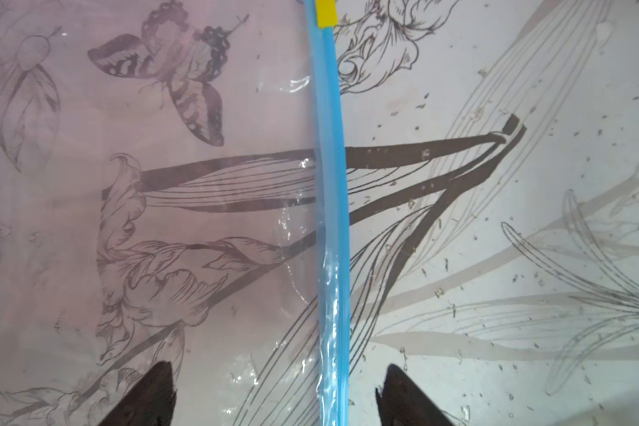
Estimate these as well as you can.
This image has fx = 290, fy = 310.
The blue zipper strip @ x=331, y=170: lateral and vertical shift needed to align the TCP in cm?

Right: 2.6 centimeters, up: 4.1 centimeters.

how much further does the gripper need to advance to be level with the blue zipper strip @ x=331, y=170
I need it in cm.

7.5 centimeters.

